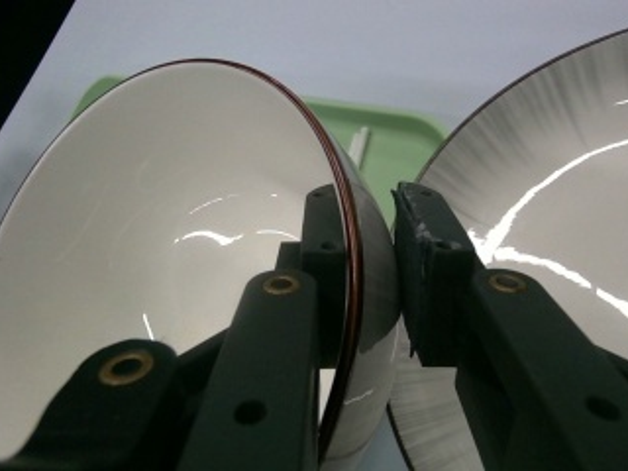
estimated depth of the bowl at <138, 273> (cm) = 18.8
pixel <623, 140> depth from viewpoint (cm) = 14.3
pixel <393, 393> depth (cm) = 13.6
pixel <16, 103> camera range (cm) = 58.7
pixel <112, 69> behind pixel <311, 148> (depth) (cm) = 29.3
closest to lens, pixel <395, 428> or pixel <83, 311> = pixel <395, 428>
